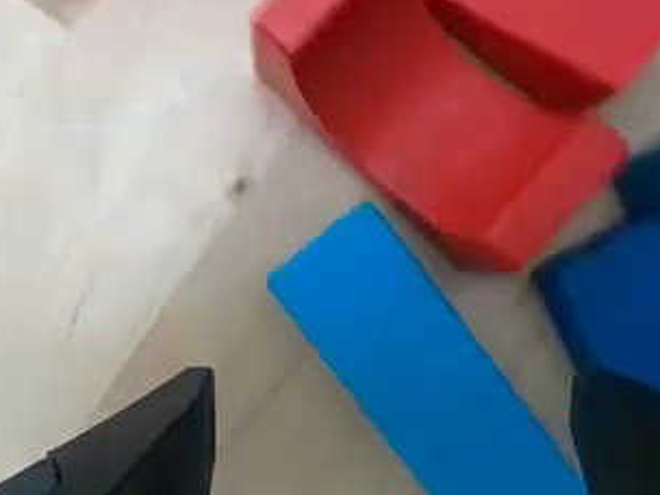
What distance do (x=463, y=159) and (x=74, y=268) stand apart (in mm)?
77

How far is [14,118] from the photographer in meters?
0.136

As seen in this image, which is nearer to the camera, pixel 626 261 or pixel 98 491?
pixel 98 491

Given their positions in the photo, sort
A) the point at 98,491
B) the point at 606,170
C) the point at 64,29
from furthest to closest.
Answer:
1. the point at 64,29
2. the point at 606,170
3. the point at 98,491

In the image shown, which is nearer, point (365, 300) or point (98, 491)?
point (98, 491)

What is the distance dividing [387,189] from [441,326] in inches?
1.06

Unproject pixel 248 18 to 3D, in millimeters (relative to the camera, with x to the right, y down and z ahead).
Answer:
(-16, -45, 141)

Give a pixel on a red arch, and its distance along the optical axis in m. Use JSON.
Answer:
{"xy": [476, 81], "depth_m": 0.130}

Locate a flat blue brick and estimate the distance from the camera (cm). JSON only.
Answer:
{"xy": [435, 394], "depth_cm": 12.4}

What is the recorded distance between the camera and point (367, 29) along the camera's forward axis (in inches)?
5.15

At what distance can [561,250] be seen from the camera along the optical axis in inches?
5.69

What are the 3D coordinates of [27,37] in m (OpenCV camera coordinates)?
(-0.059, -0.040, 0.137)

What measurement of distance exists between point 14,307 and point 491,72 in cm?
10.4

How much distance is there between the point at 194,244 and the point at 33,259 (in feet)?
0.102

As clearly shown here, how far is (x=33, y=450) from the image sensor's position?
0.135 m

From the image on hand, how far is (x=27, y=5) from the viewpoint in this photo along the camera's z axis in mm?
137

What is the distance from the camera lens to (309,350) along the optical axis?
140 millimetres

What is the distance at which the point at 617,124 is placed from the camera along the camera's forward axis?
0.483 ft

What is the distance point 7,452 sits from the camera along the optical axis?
0.440ft
